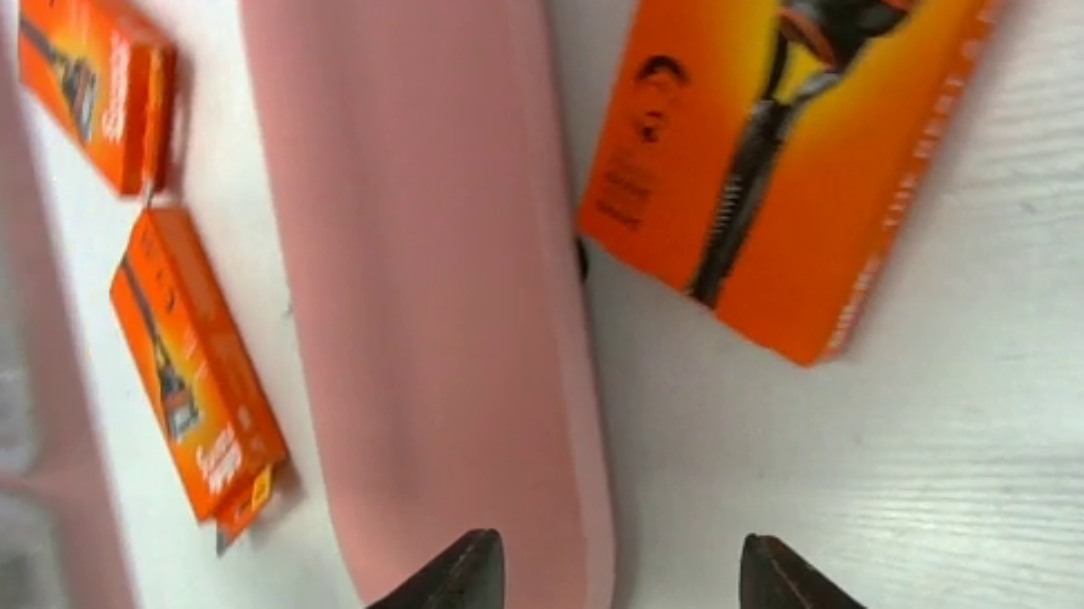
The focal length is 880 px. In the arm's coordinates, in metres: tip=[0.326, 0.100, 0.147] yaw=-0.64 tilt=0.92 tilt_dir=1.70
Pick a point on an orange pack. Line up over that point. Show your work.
Orange pack: at (813, 27)
Going straight down, the gripper lands at: (938, 402)
Error right in the image ≈ -0.034 m
Error up in the image ≈ 0.099 m
Image right, in the arm's axes = (cos(yaw), sin(yaw)) = (cos(-0.64), sin(-0.64)) = (0.802, -0.597)
Image up, in the arm's axes = (-sin(yaw), cos(yaw)) = (0.597, 0.802)
Move = error right · image right + error up · image up = -0.034 · (0.802, -0.597) + 0.099 · (0.597, 0.802) = (0.032, 0.100) m
Target = tip + move = (0.326, 0.100) + (0.032, 0.100) = (0.358, 0.200) m
Length of the move = √(0.032² + 0.100²) = 0.105 m
Lined up before the move (within 0.02 m)? 0.105 ≥ 0.02, so no
